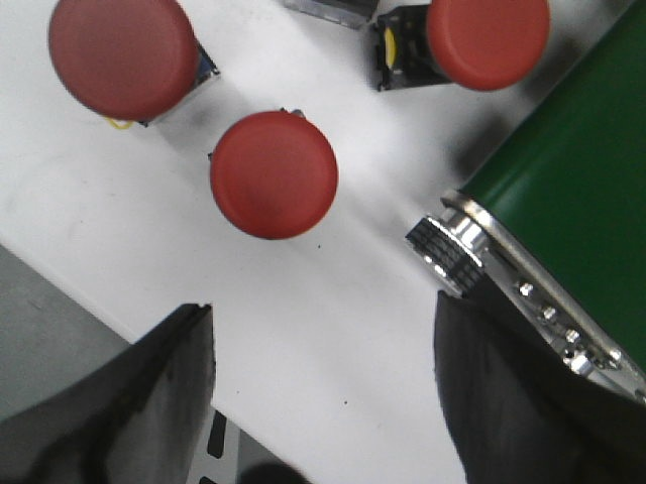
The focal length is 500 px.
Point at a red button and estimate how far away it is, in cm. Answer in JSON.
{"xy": [275, 173], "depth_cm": 14.9}
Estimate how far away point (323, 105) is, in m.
0.221
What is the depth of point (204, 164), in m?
0.219
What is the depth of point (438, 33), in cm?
14.9
